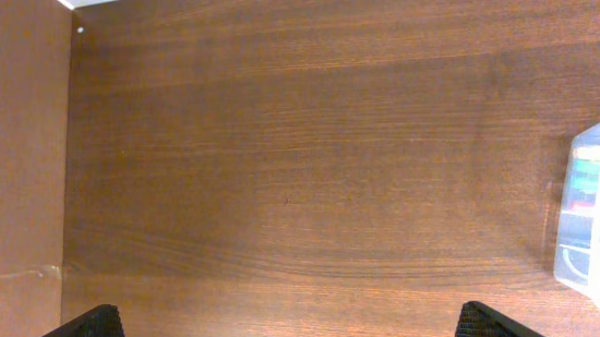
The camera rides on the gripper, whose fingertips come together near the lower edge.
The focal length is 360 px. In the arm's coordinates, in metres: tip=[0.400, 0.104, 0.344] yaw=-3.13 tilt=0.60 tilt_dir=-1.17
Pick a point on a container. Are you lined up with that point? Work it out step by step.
Container: at (598, 254)
Going straight down, the gripper lands at: (361, 250)
Offset right in the picture ≈ 0.202 m
Offset up in the picture ≈ 0.007 m
Picture right, in the arm's axes = (cos(yaw), sin(yaw)) = (cos(-3.13), sin(-3.13)) = (-1.000, -0.012)
Picture up, in the arm's axes = (-sin(yaw), cos(yaw)) = (0.012, -1.000)
Move = offset right * picture right + offset up * picture up = 0.202 * (-1.000, -0.012) + 0.007 * (0.012, -1.000) = (-0.202, -0.009) m
New position = tip + move = (0.400, 0.104) + (-0.202, -0.009) = (0.198, 0.095) m
Length of the move = sqrt((-0.202)^2 + (-0.009)^2) = 0.202 m
Lined up (within 0.02 m)? 0.202 >= 0.02, so no
